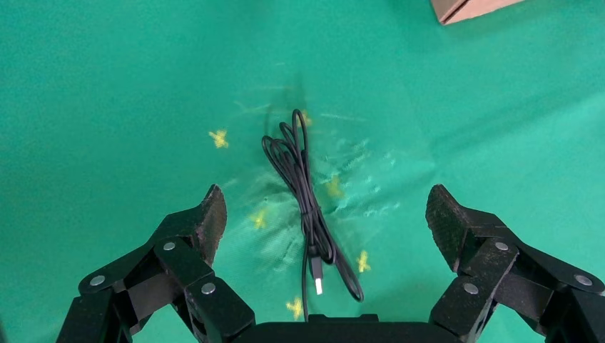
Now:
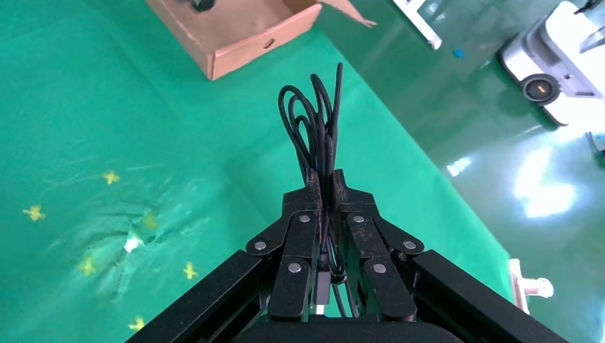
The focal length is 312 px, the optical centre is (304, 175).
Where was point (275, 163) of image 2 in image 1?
[493, 157]
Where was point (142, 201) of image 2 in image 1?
[330, 160]
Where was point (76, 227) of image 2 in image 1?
[256, 169]
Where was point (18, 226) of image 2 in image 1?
[200, 149]
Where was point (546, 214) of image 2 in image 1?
out of view
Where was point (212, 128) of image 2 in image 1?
[429, 89]
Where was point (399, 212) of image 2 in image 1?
out of view
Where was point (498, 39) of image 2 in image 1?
out of view
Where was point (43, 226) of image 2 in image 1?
[224, 157]
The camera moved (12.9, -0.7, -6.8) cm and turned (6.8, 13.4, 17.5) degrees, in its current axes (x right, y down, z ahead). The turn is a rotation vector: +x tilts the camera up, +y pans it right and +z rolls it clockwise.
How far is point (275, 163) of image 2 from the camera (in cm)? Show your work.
In image 1: (493, 157)
Lens distortion: small
Corrected for the turn = (493, 157) rotated by (-6.8, -13.4, -17.5) degrees = (397, 154)
Disparity in x = 397 - 275 = 122 px
Pixels from centre = 397 - 304 = 93 px
Depth = (focal length * move right - pixels from centre * move ahead) / disparity = (312 * 12.9 - 93 * (-6.8)) / 122 = (4024.8 - (-632.4)) / 122 = 4657.2 / 122 = 38.2 cm
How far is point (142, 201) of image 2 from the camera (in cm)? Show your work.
In image 1: (330, 160)
Lens distortion: small
Corrected for the turn = (330, 160) rotated by (-6.8, -13.4, -17.5) degrees = (258, 201)
Disparity in x = 258 - 142 = 116 px
Pixels from centre = 258 - 304 = -46 px
Depth = (focal length * move right - pixels from centre * move ahead) / disparity = (312 * 12.9 - (-46) * (-6.8)) / 116 = (4024.8 - 312.8) / 116 = 3712 / 116 = 32.0 cm
